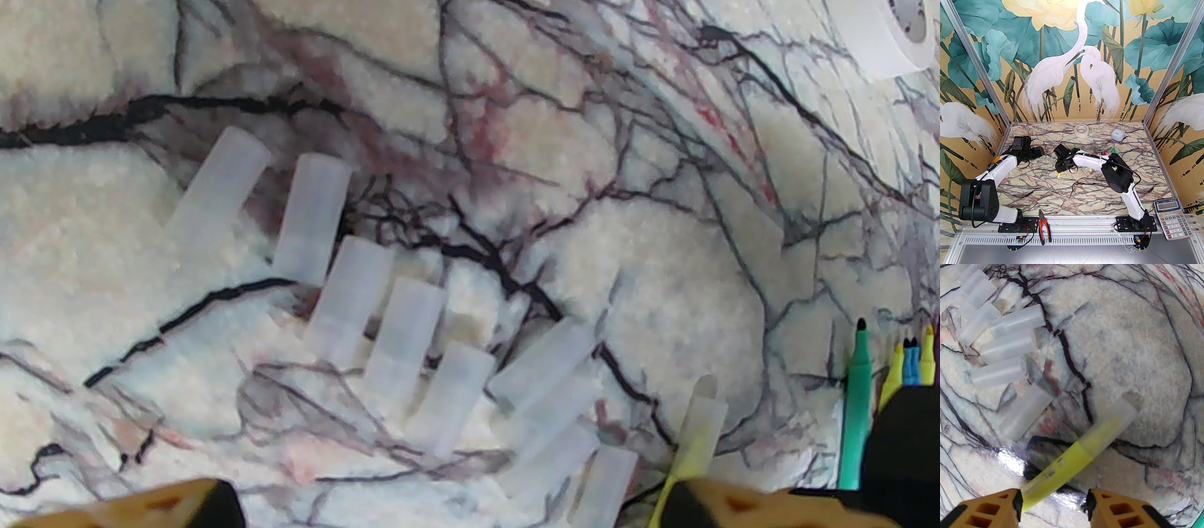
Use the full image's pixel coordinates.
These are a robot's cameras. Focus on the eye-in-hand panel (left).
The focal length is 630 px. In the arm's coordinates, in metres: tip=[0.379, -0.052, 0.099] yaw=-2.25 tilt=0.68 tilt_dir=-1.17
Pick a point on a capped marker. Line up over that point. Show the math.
Capped marker: at (697, 438)
Where the gripper would land: (312, 396)
Gap right in the image ≈ 0.148 m
Gap up in the image ≈ -0.032 m
Image right, in the arm's axes = (cos(yaw), sin(yaw)) = (cos(-2.25), sin(-2.25)) = (-0.628, -0.778)
Image up, in the arm's axes = (-sin(yaw), cos(yaw)) = (0.778, -0.628)
Move = gap right · image right + gap up · image up = 0.148 · (-0.628, -0.778) + (-0.032) · (0.778, -0.628) = (-0.118, -0.095) m
Target = tip + move = (0.379, -0.052) + (-0.118, -0.095) = (0.261, -0.147) m
Length of the move = √((-0.118)² + (-0.095)²) = 0.151 m
Lined up already (within 0.02 m)? 0.151 ≥ 0.02, so no
